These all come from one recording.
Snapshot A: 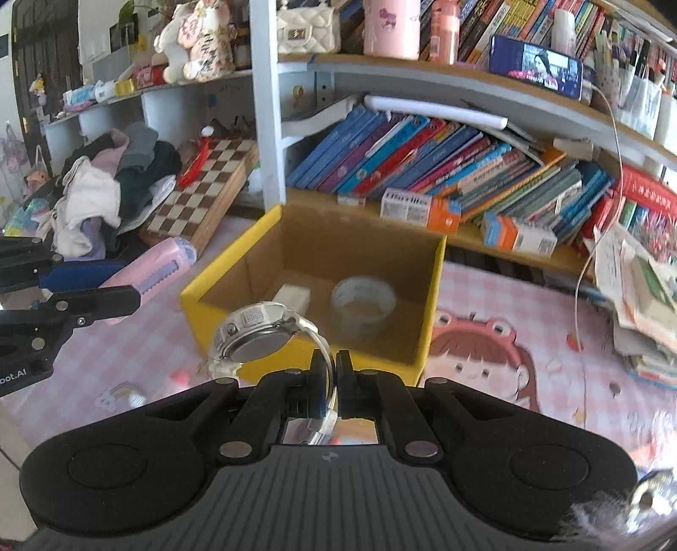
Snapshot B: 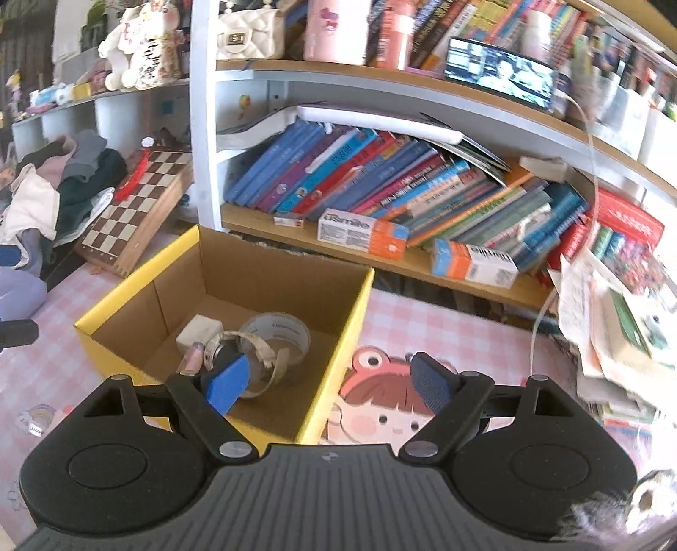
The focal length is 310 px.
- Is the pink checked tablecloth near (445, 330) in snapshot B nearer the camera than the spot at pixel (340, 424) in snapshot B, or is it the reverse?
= spot at pixel (340, 424) in snapshot B
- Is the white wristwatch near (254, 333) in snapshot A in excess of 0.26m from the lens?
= No.
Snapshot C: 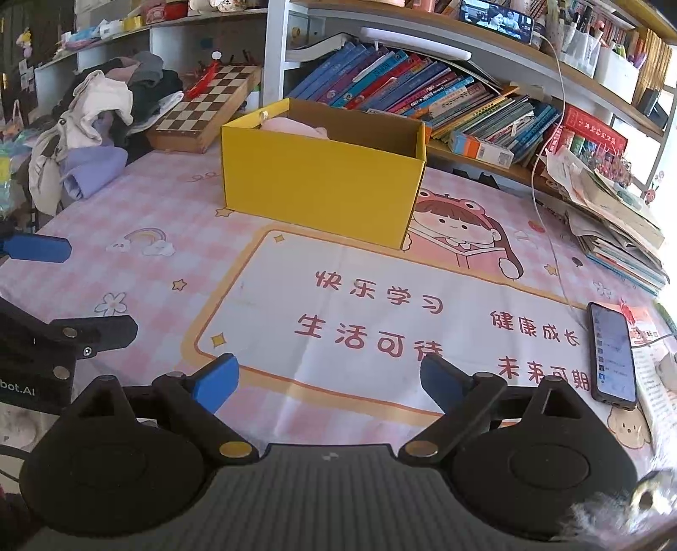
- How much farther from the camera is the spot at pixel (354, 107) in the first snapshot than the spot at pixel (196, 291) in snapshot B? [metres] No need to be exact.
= 0.09
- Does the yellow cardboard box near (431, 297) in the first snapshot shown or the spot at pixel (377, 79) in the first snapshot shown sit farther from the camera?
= spot at pixel (377, 79) in the first snapshot shown
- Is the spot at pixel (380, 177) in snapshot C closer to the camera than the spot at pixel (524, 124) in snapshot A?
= Yes.
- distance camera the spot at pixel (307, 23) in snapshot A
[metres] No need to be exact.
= 0.38
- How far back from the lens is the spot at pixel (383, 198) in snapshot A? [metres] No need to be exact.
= 0.54
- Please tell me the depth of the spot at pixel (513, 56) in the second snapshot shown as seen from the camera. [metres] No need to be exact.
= 0.28
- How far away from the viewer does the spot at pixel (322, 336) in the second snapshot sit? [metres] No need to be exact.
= 0.41
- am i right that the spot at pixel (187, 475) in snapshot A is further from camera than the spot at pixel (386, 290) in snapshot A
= No.
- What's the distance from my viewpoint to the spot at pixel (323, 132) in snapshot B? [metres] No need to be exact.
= 0.48
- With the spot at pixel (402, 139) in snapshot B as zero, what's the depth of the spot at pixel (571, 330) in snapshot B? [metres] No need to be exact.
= -0.14
